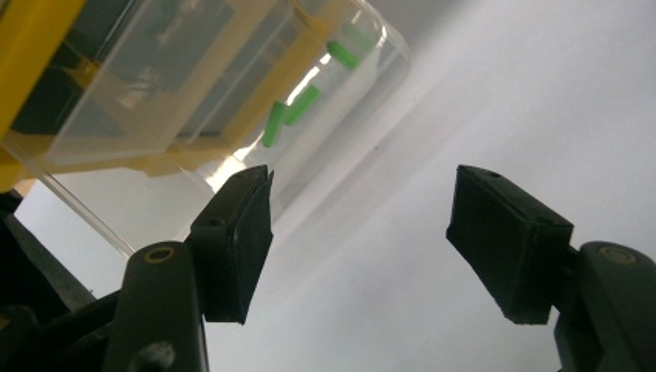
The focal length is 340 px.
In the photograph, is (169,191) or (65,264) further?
(65,264)

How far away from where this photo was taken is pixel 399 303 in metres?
0.311

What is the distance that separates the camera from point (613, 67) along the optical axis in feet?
0.846

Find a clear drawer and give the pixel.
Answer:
(232, 93)

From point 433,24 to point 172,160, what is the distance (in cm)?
23.0

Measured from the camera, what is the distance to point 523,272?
2.90 inches

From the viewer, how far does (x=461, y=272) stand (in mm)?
298

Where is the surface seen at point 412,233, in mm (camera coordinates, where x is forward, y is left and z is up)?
(301, -77, -43)

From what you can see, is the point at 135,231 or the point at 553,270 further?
the point at 135,231

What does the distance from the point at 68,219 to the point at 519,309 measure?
42.8 centimetres

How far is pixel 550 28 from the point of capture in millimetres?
262

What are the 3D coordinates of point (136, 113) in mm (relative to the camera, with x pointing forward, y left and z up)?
(153, 87, 33)

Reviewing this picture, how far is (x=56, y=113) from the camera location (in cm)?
13.8

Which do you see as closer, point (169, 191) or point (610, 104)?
point (610, 104)

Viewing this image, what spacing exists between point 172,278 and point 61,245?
15.89 inches

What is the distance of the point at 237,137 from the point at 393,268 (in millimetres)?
185

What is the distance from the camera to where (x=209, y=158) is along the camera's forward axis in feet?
0.904

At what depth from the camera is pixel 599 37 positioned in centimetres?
25.7
